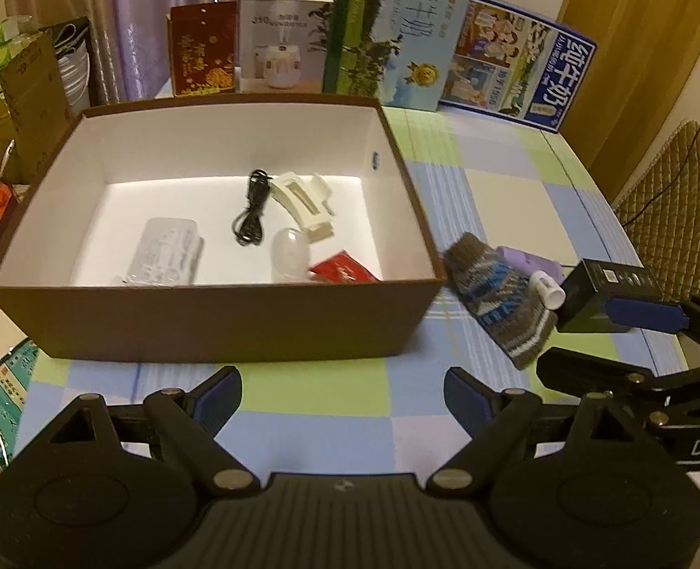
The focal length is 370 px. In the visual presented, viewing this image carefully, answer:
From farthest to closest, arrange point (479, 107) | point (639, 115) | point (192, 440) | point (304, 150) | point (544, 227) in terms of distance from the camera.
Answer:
1. point (639, 115)
2. point (479, 107)
3. point (544, 227)
4. point (304, 150)
5. point (192, 440)

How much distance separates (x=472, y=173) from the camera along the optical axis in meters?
0.516

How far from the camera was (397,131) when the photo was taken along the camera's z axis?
54.9 centimetres

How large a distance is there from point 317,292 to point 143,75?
5.260 ft

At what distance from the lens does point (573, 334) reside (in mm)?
376

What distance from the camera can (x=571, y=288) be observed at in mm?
355

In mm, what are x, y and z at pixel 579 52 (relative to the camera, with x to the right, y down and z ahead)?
(431, -429, 499)

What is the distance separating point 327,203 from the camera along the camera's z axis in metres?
0.430

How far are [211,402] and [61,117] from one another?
138.2 centimetres

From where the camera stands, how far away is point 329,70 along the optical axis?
1.720 feet

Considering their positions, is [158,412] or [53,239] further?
[53,239]

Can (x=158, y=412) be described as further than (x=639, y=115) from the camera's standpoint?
No

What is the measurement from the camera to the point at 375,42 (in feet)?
1.602

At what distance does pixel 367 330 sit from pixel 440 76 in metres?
0.485

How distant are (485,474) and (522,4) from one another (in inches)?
38.51

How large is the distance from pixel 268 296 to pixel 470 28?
575 mm

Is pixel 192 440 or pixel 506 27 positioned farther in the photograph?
pixel 506 27

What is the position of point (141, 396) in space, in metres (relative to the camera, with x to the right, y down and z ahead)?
(-0.176, 0.095, 0.272)

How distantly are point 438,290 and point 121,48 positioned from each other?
163.0 centimetres

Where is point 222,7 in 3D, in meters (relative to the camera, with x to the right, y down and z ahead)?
(-0.188, -0.412, 0.420)

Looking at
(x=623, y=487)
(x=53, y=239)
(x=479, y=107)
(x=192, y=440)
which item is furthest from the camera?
(x=479, y=107)

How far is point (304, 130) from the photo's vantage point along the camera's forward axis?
0.394 m

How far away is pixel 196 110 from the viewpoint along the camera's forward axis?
34.7 centimetres
